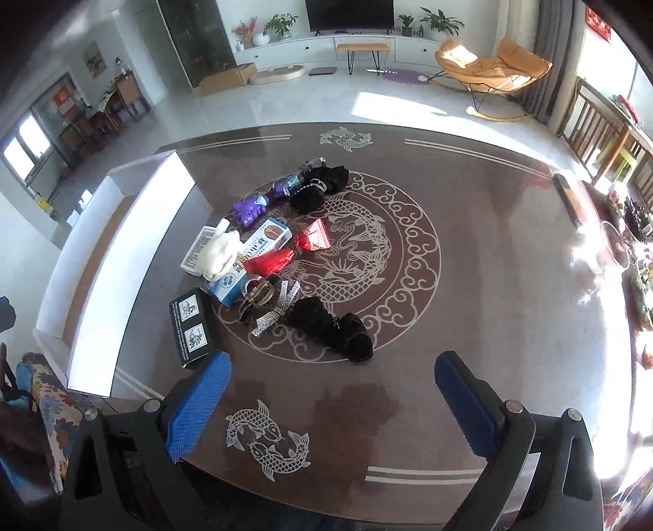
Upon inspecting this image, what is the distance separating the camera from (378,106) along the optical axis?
1.434 meters

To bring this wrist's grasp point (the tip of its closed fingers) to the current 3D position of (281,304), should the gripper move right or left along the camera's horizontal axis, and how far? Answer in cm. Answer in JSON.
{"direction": "left", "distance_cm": 6.3}

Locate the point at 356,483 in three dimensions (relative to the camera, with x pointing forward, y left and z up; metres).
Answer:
(0.222, -0.029, -0.237)

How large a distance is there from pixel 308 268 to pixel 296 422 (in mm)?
204

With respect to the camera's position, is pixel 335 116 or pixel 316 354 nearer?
pixel 316 354

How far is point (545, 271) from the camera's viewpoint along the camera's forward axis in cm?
30.3

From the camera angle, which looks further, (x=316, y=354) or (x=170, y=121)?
(x=170, y=121)

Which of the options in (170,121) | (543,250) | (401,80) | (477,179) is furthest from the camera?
(170,121)

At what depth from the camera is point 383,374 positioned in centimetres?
27.8

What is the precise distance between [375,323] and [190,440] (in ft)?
0.861

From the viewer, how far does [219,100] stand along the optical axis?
196.2 centimetres

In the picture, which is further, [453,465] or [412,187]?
[412,187]

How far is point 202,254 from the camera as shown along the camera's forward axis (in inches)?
11.84

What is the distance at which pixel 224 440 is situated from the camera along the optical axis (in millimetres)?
256

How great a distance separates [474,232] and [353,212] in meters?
0.197

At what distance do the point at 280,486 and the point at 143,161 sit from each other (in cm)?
65.6

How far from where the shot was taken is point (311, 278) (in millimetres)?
343

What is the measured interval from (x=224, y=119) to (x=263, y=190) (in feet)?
6.195

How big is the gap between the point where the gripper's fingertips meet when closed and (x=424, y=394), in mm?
198

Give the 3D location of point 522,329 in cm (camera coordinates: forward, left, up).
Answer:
(27.3, -26.8, -6.8)

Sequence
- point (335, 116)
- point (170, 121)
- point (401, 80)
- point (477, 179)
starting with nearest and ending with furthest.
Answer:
point (477, 179) < point (335, 116) < point (401, 80) < point (170, 121)

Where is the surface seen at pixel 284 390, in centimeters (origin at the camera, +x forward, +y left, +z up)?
(28.2, 5.7, -13.3)

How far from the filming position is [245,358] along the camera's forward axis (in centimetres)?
30.4

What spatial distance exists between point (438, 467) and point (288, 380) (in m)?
0.217

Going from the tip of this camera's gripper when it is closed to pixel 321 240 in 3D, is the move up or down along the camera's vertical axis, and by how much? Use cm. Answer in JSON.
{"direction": "up", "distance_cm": 9.2}

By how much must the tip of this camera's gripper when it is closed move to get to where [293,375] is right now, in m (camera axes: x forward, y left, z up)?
(0.160, 0.047, -0.079)

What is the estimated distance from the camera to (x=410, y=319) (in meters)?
0.303
